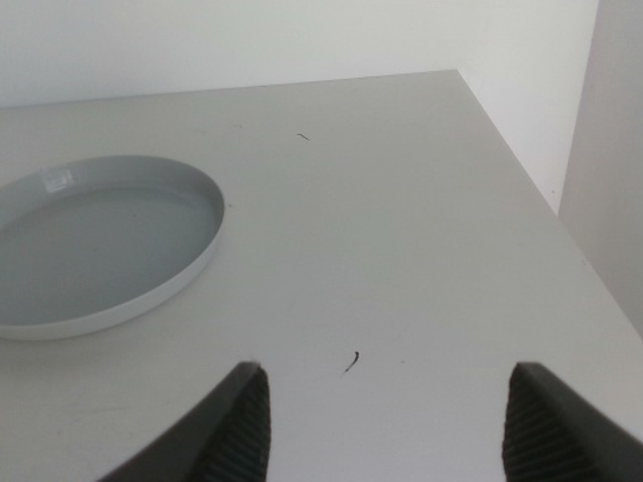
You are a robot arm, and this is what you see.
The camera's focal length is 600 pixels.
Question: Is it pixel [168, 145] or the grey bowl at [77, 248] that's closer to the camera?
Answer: grey bowl at [77, 248]

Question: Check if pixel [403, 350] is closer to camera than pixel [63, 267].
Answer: yes

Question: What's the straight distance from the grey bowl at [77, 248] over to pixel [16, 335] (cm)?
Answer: 8.9

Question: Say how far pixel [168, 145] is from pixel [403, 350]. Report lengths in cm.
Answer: 30.7

